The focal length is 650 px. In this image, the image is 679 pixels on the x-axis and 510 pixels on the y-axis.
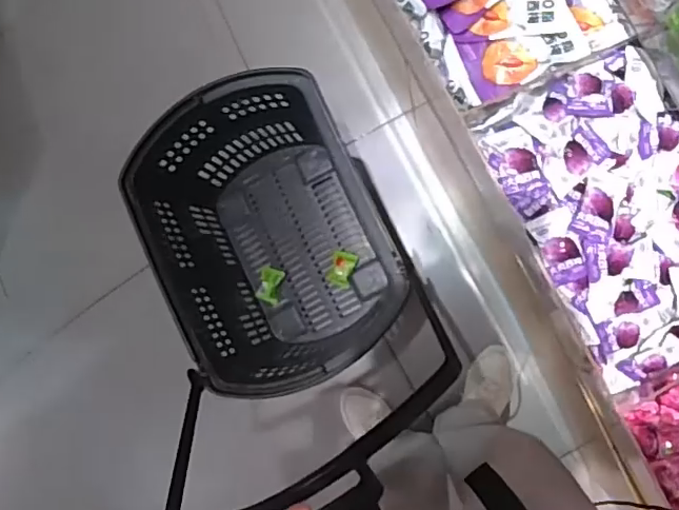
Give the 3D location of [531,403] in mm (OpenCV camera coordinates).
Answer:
(398, 313, 1296)

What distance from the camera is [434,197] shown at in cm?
135.0

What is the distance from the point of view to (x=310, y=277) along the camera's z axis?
4.452 ft

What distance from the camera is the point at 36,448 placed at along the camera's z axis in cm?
143.0

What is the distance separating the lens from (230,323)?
45.24 inches

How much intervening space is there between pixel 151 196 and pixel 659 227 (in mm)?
798

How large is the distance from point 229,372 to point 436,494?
1.352 ft

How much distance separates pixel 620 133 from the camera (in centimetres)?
65.7

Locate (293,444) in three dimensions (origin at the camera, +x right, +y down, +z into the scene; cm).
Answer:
(-10.9, 39.8, 135.3)

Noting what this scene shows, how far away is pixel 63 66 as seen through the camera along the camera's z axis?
4.843ft

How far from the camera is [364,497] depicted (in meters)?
0.525

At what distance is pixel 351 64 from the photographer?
4.565 feet

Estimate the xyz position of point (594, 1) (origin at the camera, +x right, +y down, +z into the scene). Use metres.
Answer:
(0.262, -0.285, 0.633)

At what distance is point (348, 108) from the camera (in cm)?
140.5
